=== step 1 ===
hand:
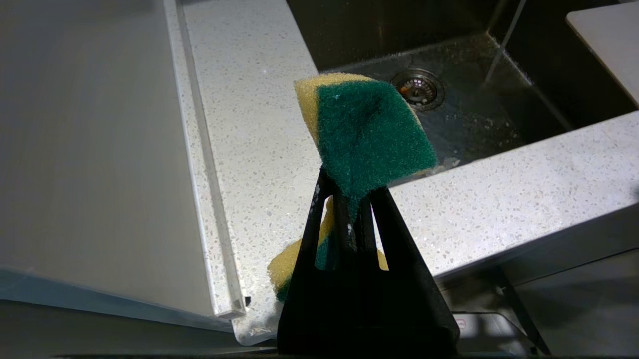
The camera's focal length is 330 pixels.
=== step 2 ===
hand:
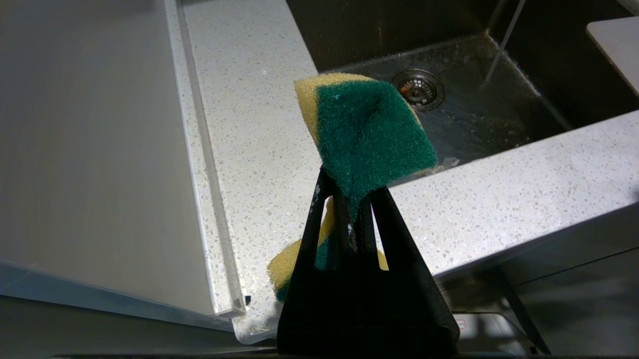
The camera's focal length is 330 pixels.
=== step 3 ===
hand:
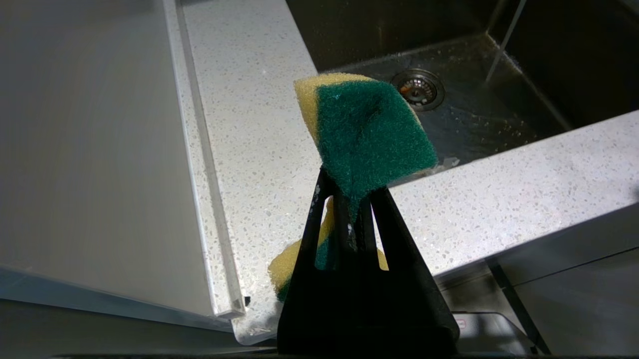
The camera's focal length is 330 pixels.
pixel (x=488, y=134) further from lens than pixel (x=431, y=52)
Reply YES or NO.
NO
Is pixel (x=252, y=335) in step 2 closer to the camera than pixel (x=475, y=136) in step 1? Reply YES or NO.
YES
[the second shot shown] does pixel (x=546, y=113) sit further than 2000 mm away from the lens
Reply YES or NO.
NO
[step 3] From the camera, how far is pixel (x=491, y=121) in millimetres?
about 666 mm
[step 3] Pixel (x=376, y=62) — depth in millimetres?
about 740 mm
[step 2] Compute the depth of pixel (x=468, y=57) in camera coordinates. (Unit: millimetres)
about 750 mm
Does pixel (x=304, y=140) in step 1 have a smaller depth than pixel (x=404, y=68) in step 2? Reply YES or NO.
YES
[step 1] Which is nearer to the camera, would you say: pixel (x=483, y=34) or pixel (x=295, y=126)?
pixel (x=295, y=126)
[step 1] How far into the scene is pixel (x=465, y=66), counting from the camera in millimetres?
about 737 mm
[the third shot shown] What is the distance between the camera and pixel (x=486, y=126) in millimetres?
about 661 mm
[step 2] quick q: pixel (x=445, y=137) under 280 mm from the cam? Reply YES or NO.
NO
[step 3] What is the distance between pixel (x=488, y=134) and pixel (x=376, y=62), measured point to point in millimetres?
about 292 mm
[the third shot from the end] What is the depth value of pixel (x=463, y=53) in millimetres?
about 754 mm
